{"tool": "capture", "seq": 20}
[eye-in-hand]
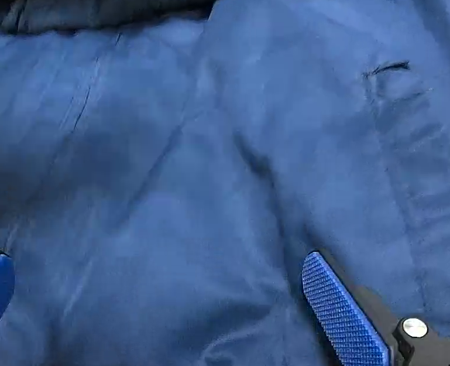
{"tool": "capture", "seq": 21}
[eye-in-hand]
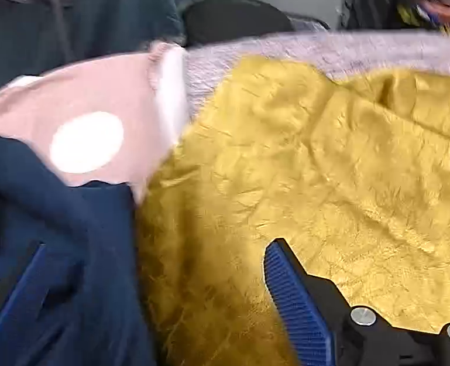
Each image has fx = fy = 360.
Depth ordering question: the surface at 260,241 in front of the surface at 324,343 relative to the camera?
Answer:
no
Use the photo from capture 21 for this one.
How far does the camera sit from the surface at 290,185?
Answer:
209 mm
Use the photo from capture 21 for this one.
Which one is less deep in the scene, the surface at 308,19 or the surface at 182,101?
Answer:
the surface at 182,101
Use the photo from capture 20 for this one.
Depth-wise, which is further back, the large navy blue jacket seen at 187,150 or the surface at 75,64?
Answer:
the surface at 75,64
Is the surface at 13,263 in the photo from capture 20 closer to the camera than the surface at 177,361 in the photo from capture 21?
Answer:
yes
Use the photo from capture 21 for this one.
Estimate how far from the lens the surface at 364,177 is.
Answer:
198 mm
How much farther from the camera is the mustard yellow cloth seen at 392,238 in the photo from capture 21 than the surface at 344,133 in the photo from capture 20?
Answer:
31 mm
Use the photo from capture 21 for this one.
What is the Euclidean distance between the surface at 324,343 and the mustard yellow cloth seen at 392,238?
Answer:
124 mm
